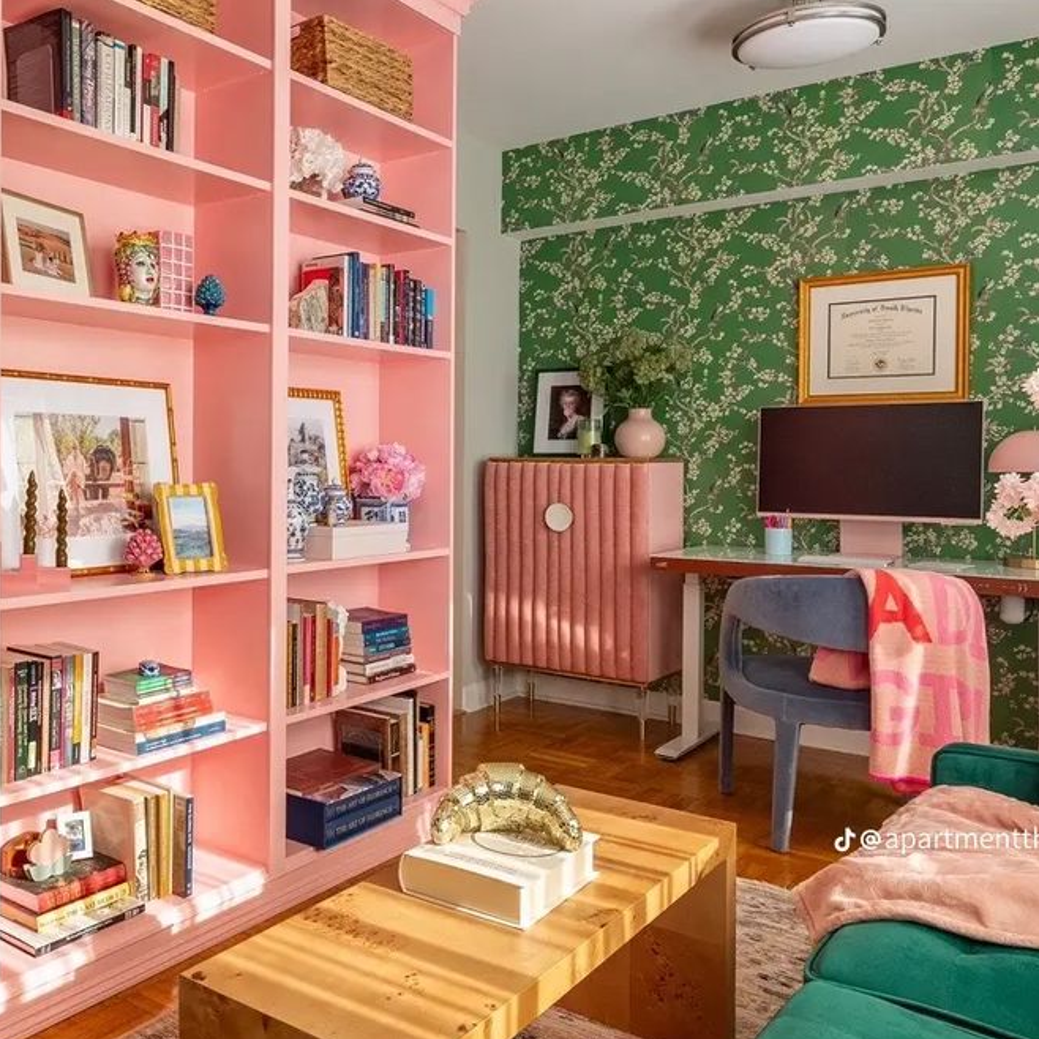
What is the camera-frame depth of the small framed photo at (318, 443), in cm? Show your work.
Opposite edges: (326, 389), (329, 486)
Real size parallel to the image plane ~ 29.6 cm
Size in pixels = sqrt((329 - 326)**2 + (486 - 389)**2) = 97 px
Focal length ~ 980 px
Distance from the camera = focal length * real size / size in pixels = 980 * 29.6 / 97 = 299.1 cm
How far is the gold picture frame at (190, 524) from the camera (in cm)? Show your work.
Opposite edges: (190, 484), (190, 574)
Real size parallel to the image plane ~ 22.4 cm
Size in pixels = 574 - 484 = 90 px
Distance from the camera = focal length * real size / size in pixels = 980 * 22.4 / 90 = 243.9 cm
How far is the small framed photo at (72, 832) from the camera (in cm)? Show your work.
Opposite edges: (75, 811), (75, 861)
Real size parallel to the image plane ~ 11.4 cm
Size in pixels = 861 - 811 = 50 px
Distance from the camera = focal length * real size / size in pixels = 980 * 11.4 / 50 = 223.4 cm
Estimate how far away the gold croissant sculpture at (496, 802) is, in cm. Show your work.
Opposite edges: (430, 819), (582, 829)
Real size parallel to the image plane ~ 24.9 cm
Size in pixels = sqrt((582 - 430)**2 + (829 - 819)**2) = 152 px
Distance from the camera = focal length * real size / size in pixels = 980 * 24.9 / 152 = 160.5 cm
